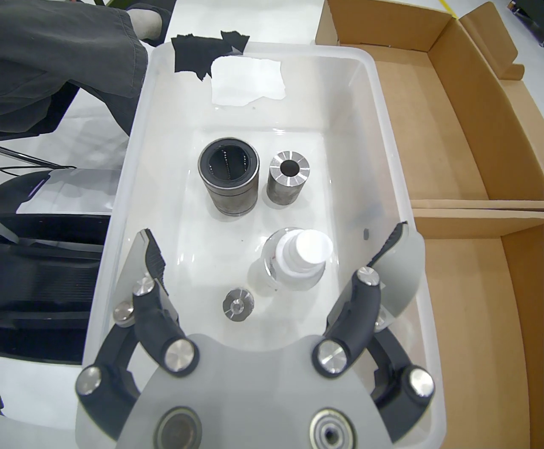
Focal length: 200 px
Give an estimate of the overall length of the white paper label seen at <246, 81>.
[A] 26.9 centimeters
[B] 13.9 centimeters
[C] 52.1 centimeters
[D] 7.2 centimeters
D
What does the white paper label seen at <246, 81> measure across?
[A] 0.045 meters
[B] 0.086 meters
A
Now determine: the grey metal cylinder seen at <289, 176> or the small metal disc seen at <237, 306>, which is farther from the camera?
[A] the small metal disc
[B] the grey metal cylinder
B
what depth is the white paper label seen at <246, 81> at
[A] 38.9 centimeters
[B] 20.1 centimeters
B
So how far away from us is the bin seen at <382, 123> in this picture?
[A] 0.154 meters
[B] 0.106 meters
A
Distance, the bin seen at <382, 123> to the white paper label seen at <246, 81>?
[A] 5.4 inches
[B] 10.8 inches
A
